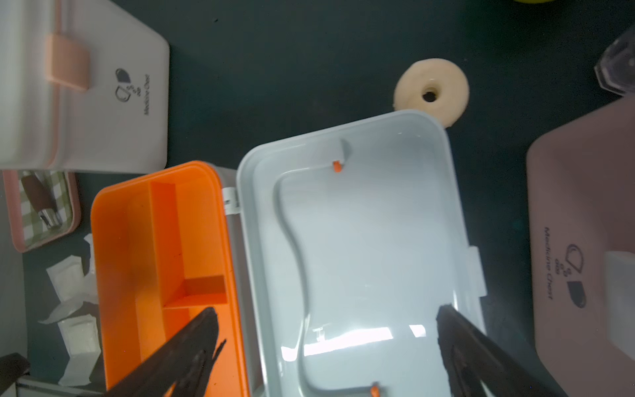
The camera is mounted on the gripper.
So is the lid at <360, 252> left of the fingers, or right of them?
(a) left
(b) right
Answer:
b
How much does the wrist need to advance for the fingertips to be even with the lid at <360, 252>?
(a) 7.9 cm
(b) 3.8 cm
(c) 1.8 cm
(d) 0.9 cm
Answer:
a
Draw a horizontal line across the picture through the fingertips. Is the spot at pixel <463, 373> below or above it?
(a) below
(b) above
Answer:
a
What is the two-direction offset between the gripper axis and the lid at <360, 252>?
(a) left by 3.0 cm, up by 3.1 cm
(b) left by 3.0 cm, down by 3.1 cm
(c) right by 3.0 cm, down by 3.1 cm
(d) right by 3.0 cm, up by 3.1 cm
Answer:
c
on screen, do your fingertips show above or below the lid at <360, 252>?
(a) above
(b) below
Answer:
b
